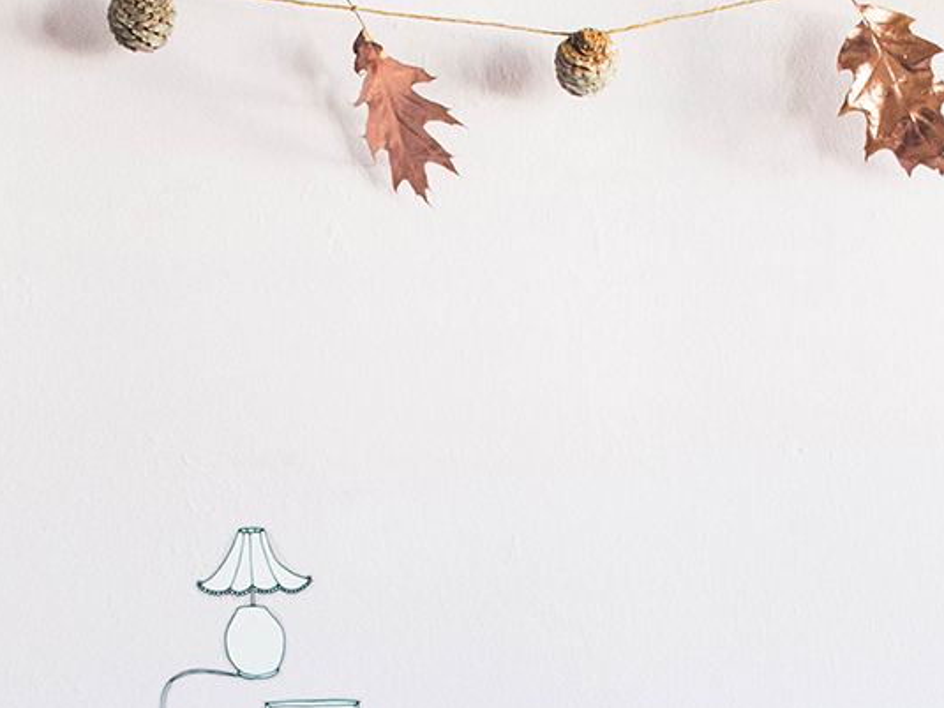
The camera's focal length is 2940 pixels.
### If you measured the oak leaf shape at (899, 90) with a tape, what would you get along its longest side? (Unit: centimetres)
It's about 9.5 centimetres long.

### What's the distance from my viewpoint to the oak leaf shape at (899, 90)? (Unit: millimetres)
That's 1513 millimetres.

